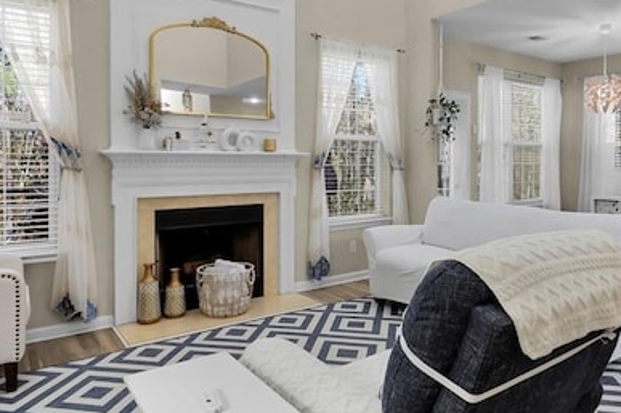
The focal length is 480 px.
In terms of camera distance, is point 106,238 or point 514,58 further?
point 514,58

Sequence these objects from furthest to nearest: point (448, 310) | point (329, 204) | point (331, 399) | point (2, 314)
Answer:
1. point (329, 204)
2. point (2, 314)
3. point (331, 399)
4. point (448, 310)

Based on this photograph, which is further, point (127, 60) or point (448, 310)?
point (127, 60)

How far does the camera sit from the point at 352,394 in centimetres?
150

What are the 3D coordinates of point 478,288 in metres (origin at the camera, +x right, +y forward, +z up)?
(0.37, 1.05, -0.17)

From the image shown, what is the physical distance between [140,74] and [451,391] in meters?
3.43

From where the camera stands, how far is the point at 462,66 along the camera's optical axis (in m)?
5.78

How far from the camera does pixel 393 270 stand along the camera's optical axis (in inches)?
151

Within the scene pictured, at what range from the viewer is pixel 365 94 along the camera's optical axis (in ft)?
16.5

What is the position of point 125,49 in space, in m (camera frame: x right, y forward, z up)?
(-1.39, 3.69, 1.21)

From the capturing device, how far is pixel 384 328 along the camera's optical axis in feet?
11.8

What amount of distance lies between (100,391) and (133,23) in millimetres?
2548

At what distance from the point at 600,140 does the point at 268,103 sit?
16.1 ft

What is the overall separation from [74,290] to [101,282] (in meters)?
0.23

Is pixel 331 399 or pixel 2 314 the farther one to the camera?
pixel 2 314

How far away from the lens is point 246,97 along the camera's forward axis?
4.24 m

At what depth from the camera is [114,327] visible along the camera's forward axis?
3.81 meters

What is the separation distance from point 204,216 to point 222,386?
265cm

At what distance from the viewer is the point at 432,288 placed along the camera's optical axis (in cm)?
110

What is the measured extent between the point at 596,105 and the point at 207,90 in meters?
4.11

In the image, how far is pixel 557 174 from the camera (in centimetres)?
678

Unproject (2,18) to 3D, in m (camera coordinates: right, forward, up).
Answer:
(-2.03, 3.27, 1.26)

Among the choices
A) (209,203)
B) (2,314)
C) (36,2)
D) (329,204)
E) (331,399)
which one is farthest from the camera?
(329,204)
